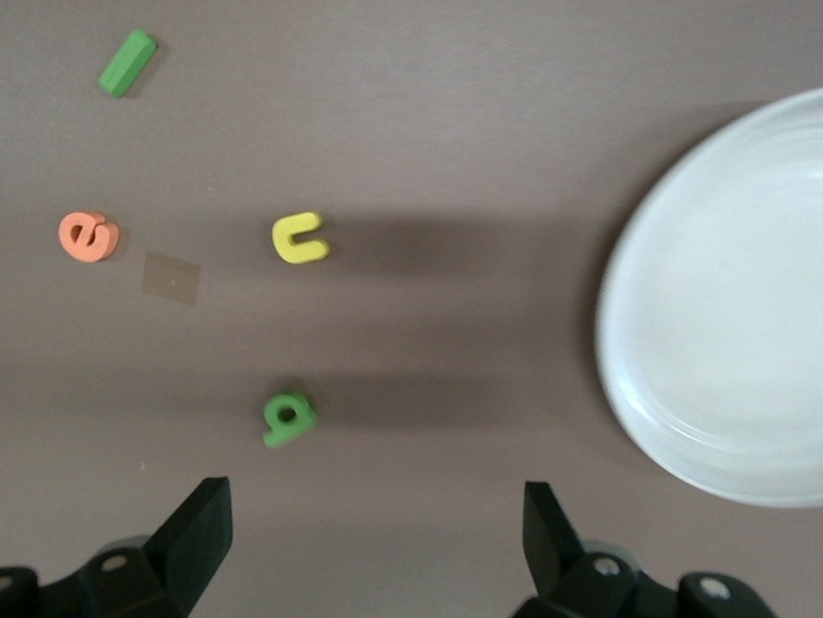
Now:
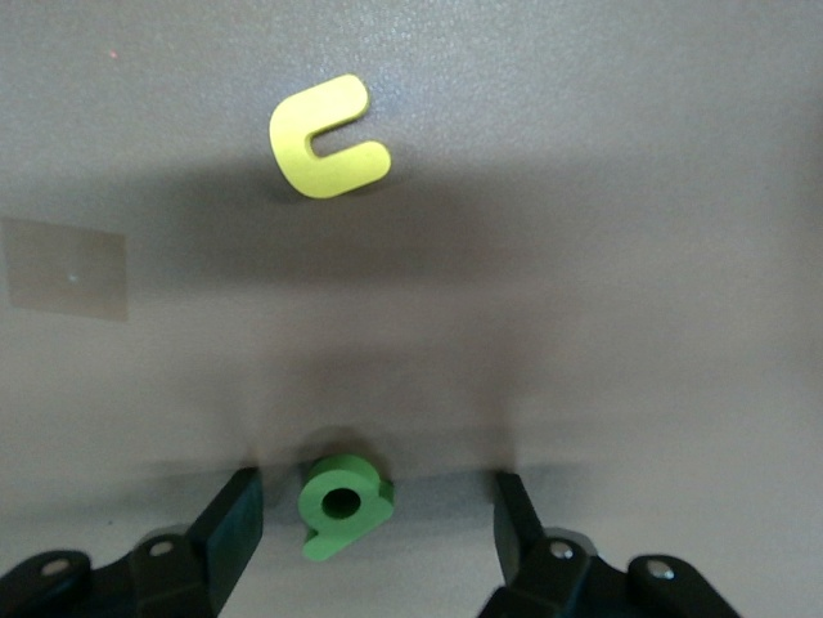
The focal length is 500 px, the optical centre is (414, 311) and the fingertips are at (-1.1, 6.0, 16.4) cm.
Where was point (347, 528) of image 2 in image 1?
[288, 430]
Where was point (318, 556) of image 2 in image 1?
[271, 444]
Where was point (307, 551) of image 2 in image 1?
[266, 440]
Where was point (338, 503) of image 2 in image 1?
[285, 414]
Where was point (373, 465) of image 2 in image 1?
[306, 398]
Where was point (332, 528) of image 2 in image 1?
[280, 428]
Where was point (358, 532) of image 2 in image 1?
[294, 433]
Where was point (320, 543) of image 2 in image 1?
[273, 437]
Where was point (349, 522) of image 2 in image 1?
[289, 426]
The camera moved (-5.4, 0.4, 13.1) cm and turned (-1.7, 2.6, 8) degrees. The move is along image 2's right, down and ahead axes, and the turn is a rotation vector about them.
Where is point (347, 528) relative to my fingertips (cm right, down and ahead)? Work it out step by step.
In image 1: (288, 430)
Lens distortion: small
Corrected for the turn = (288, 430) rotated by (1.7, -2.6, -8) degrees = (282, 434)
Disparity in y = 434 - 528 = -94 px
Pixels from centre = 434 - 311 = 123 px
Depth = (focal length · move down - pixels from centre · move ahead) / disparity = (500 · 0.4 - 123 · 13.1) / (-94) = (200 - 1611.3) / (-94) = -1411.3 / (-94) = 15.0 cm
Right of the camera = (x - centre x) · depth / focal length = (347 - 414) · 15.0 / 500 = -2.0 cm
Down from the camera = (y - centre y) · depth / focal length = (528 - 311) · 15.0 / 500 = 6.5 cm
From the fingertips = (right, down, depth) - fingertips = (-2.0, 6.5, 15.0) - (-1.1, 6.0, 16.4) = (-0.9, 0.5, -1.4) cm
Would closing now pinch that exact spot? yes
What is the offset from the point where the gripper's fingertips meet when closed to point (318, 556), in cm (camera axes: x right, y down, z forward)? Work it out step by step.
In image 1: (271, 444)
Lens distortion: small
Corrected for the turn = (271, 444) rotated by (1.7, -2.6, -8) degrees = (267, 450)
Disparity in y = 450 - 556 = -106 px
Pixels from centre = 450 - 311 = 139 px
Depth = (focal length · move down - pixels from centre · move ahead) / disparity = (500 · 0.4 - 139 · 13.1) / (-106) = (200 - 1820.9) / (-106) = -1620.9 / (-106) = 15.3 cm
Right of the camera = (x - centre x) · depth / focal length = (318 - 414) · 15.3 / 500 = -2.9 cm
Down from the camera = (y - centre y) · depth / focal length = (556 - 311) · 15.3 / 500 = 7.5 cm
From the fingertips = (right, down, depth) - fingertips = (-2.9, 7.5, 15.3) - (-1.1, 6.0, 16.4) = (-1.8, 1.5, -1.1) cm
Would closing now pinch that exact spot? maybe
